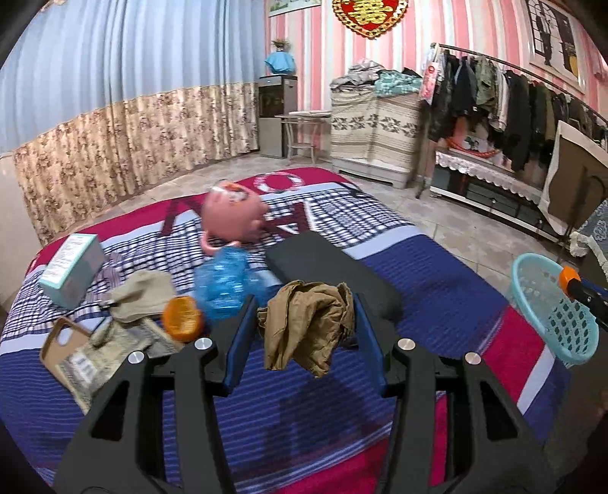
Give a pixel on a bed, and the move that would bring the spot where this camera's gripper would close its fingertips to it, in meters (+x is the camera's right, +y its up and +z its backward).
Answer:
(436,266), offset (0.170, 0.003, -0.135)

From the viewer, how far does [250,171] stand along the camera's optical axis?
7.323ft

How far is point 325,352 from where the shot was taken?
103mm

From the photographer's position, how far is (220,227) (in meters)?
0.277

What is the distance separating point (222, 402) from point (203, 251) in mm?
191

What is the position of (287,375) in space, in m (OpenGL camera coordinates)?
(-0.013, -0.105, -0.164)

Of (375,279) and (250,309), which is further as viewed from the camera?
(375,279)

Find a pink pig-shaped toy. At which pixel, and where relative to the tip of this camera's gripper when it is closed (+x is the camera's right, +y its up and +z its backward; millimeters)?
(231, 216), offset (-86, 65, -142)

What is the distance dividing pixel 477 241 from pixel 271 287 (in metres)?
1.538

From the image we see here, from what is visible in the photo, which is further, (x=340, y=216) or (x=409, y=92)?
(x=409, y=92)

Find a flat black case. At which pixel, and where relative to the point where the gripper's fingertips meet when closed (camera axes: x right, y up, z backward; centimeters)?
(326,262), offset (2.5, 1.3, -12.3)

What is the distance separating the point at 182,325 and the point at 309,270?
0.137m

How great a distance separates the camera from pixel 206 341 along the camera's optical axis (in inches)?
2.85

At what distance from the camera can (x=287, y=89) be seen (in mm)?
2263

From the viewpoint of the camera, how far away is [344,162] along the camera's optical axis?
2.043 m

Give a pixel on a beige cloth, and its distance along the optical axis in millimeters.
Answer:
[144,296], 202 millimeters

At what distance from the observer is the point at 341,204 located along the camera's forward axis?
1.248ft

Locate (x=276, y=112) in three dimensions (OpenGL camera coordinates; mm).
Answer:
(-323, 1498, -2424)

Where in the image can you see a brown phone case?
(64, 342)

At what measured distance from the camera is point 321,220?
355 millimetres

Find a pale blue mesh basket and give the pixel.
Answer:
(551, 315)

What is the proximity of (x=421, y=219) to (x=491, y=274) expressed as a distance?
621 millimetres

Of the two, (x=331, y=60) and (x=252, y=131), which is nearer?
(x=331, y=60)
